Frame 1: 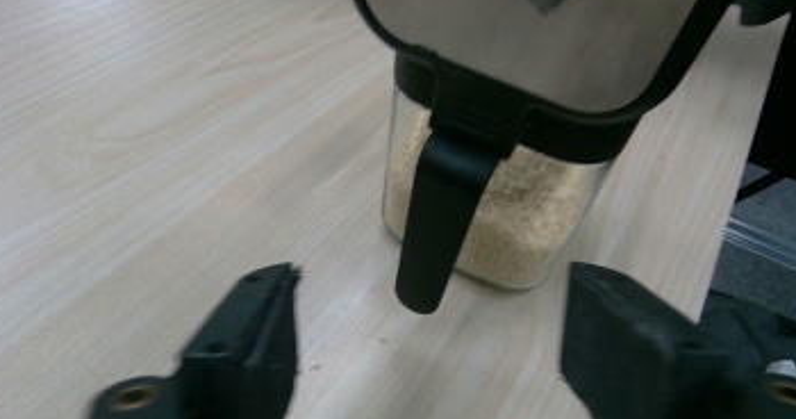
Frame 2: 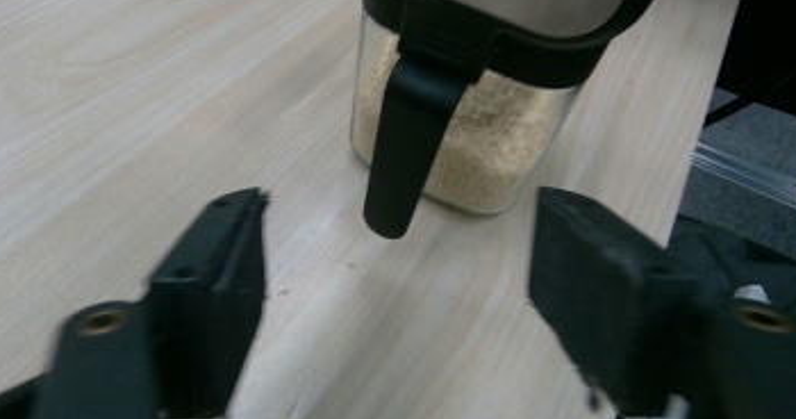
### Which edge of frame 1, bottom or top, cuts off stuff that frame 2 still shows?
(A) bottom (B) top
(A) bottom

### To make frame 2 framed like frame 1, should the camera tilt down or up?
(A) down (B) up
(B) up

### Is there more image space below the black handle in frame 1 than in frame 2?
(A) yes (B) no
(B) no

